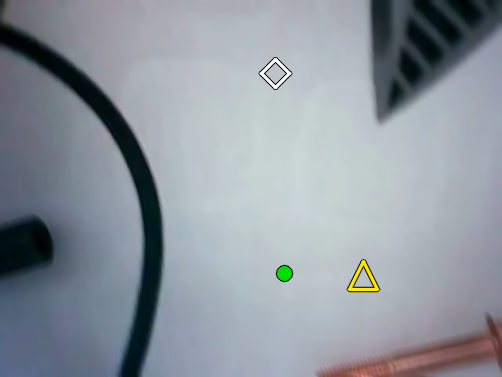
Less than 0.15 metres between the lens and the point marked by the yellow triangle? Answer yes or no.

No.

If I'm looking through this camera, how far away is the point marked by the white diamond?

0.275 metres.

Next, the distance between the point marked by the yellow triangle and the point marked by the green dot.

0.061 metres.

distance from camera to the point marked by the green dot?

0.276 metres.

